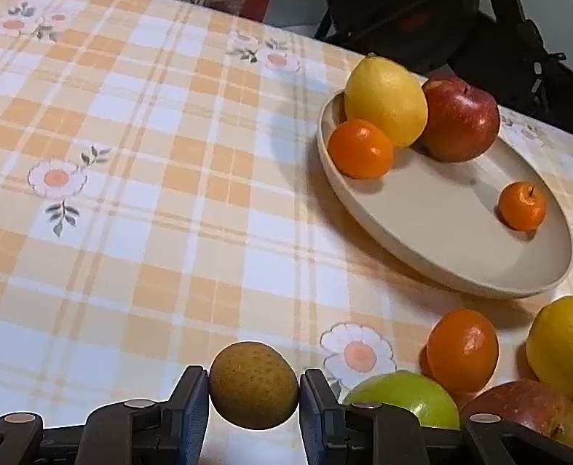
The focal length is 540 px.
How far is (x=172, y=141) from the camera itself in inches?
12.35

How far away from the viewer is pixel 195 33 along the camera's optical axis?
41.9cm

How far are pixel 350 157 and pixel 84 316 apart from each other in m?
0.183

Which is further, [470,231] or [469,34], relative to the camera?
[469,34]

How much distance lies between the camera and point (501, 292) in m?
0.279

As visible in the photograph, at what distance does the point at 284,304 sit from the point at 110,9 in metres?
0.304

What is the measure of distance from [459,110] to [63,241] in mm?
268

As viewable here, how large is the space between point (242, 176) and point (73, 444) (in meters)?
0.233

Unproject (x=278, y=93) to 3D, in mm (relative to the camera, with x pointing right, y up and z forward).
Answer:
(-5, 102, 391)

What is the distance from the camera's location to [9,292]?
0.211 metres

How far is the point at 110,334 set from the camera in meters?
0.216

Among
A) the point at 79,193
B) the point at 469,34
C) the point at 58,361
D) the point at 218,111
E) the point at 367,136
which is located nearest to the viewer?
the point at 58,361

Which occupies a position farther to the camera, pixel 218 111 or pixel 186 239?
pixel 218 111

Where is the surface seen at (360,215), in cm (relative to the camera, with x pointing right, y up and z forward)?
(3.9, 0.9, 29.1)

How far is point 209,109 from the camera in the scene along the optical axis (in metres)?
0.348

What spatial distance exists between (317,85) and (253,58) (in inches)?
2.19

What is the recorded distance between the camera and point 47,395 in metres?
0.187

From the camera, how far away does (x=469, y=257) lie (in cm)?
32.7

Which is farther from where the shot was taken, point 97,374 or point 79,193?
point 79,193

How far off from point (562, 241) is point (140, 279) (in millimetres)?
279

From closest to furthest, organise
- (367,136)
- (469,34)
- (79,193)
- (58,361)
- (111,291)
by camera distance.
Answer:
1. (58,361)
2. (111,291)
3. (79,193)
4. (367,136)
5. (469,34)

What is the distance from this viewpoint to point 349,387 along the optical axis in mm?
237

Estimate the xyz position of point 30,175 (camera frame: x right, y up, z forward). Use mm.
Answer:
(-132, 31, 259)
